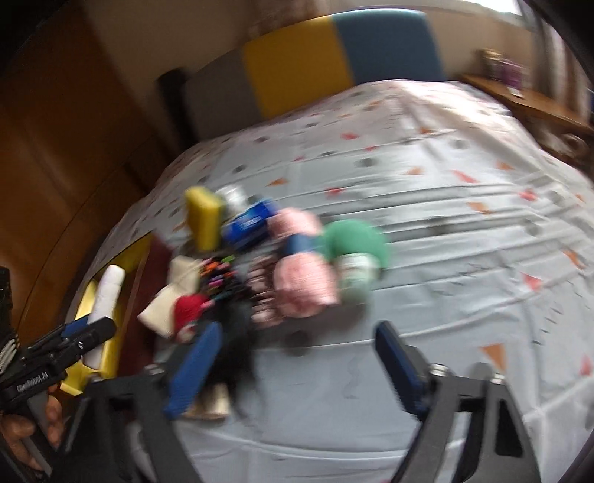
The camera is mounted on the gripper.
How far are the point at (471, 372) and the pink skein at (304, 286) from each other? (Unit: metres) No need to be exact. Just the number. 0.16
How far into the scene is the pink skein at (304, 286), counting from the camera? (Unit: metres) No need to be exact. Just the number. 0.19
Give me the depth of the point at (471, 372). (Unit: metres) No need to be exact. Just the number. 0.12
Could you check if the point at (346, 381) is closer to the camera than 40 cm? yes
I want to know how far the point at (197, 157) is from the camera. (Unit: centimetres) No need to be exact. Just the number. 67
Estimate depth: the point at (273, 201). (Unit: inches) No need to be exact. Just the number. 13
